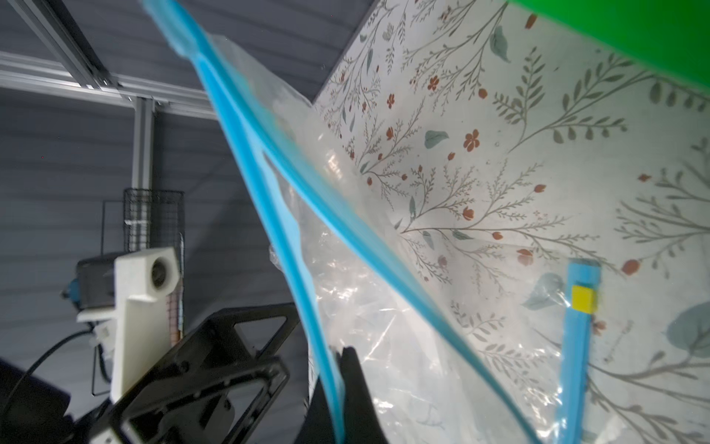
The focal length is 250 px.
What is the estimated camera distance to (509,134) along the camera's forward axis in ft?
0.626

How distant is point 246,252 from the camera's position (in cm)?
65.2

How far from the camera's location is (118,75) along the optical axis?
1.753ft

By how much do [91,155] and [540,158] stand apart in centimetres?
77.4

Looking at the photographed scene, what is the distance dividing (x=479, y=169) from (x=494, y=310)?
110mm

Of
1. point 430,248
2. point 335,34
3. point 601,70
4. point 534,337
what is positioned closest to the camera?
point 601,70

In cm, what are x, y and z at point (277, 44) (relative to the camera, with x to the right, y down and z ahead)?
(-12.6, -30.4, 46.9)

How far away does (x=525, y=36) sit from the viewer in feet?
0.593

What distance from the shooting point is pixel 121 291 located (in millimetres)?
146

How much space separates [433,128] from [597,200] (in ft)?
0.490

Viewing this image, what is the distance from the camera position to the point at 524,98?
18.2cm

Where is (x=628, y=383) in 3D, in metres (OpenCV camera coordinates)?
(0.155, 0.084, 0.136)

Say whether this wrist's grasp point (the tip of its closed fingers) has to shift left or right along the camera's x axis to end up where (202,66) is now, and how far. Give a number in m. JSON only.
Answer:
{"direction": "left", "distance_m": 0.032}

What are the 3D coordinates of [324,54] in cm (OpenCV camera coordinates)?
(-3.9, -30.5, 49.6)

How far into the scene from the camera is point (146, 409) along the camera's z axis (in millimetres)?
116

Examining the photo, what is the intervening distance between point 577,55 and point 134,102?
75.8cm

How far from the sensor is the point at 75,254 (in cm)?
50.8

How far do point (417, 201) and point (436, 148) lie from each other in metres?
0.057

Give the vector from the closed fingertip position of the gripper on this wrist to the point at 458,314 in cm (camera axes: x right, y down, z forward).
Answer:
(10.7, 3.4, 13.8)

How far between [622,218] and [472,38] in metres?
0.175

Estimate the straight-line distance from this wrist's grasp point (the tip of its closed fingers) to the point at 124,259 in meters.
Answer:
0.143

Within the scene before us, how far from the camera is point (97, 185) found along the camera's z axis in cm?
53.3

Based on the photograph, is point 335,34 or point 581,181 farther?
point 335,34

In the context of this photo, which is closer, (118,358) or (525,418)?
(118,358)

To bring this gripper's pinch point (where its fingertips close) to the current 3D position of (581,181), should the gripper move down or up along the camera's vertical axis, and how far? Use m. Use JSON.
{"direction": "up", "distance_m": 0.072}

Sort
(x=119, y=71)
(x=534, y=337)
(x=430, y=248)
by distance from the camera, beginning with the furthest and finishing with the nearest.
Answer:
(x=119, y=71)
(x=430, y=248)
(x=534, y=337)

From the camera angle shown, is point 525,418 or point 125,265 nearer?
point 125,265
